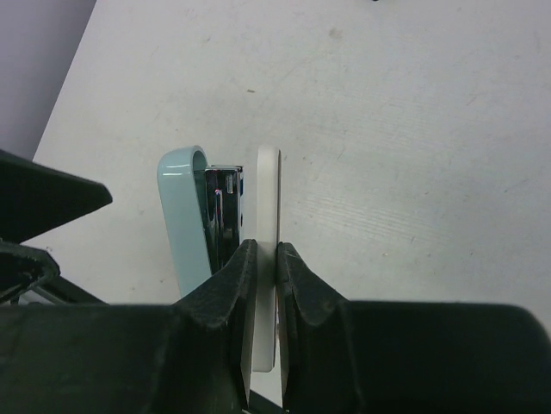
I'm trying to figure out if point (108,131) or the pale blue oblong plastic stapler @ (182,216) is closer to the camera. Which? The pale blue oblong plastic stapler @ (182,216)
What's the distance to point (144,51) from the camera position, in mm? 553 millimeters
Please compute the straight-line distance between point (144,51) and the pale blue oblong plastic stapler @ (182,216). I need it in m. 0.511 meters
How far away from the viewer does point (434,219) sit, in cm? 34.5 centimeters
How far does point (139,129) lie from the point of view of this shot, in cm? 52.2 centimeters
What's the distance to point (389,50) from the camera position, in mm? 398 millimeters
